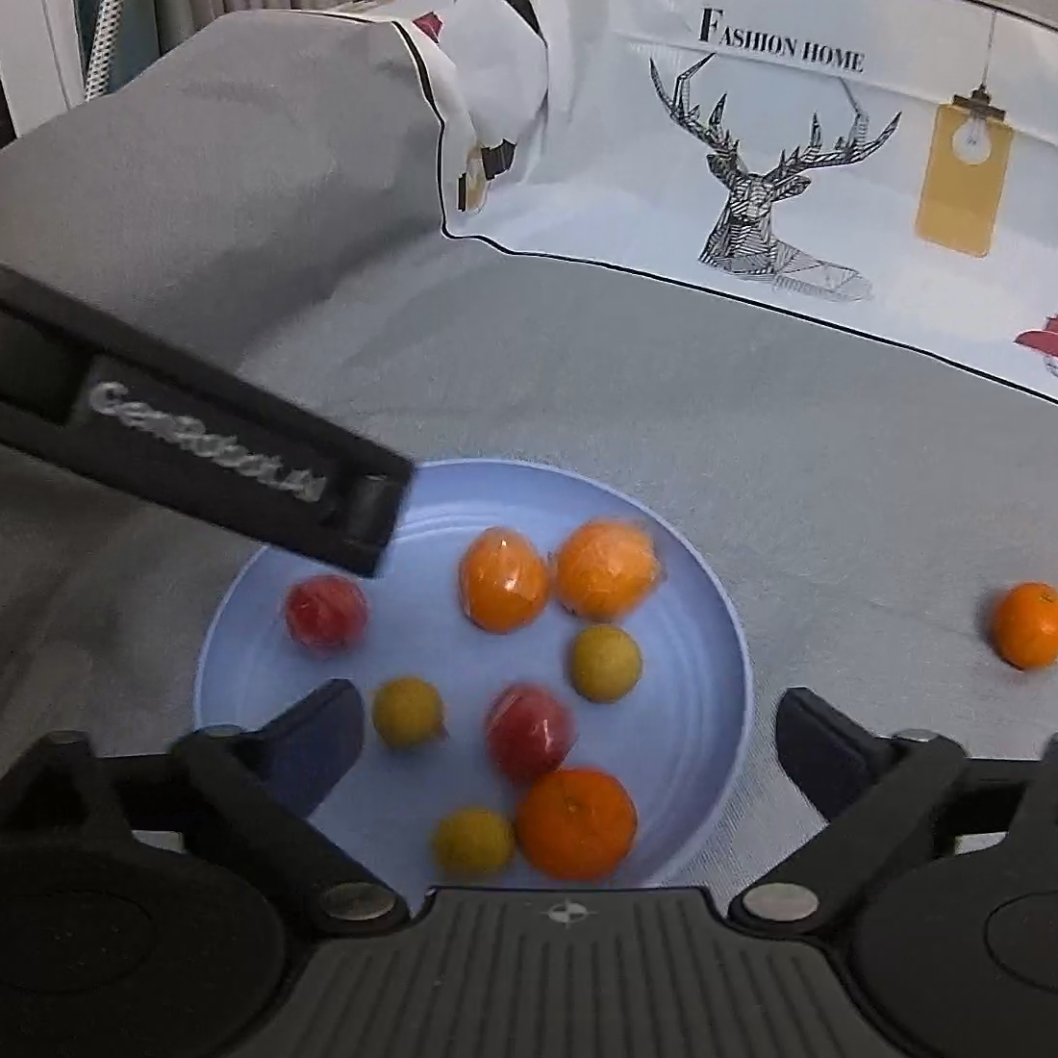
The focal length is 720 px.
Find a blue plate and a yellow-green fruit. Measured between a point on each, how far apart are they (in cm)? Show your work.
Blue plate: at (676, 737), depth ≈ 24.3 cm
Yellow-green fruit: at (602, 659), depth ≈ 25.1 cm
Gap in the image plane ≈ 3.7 cm
Depth gap = 25.1 − 24.3 = 0.8 cm
Total distance = √(gap in the image plane² + depth gap²) = √(3.7² + 0.8²) = 3.8 cm
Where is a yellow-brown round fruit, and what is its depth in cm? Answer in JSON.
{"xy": [473, 841], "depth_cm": 20.5}
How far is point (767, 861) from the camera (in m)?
0.219
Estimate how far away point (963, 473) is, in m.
0.343
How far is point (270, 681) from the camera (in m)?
0.252
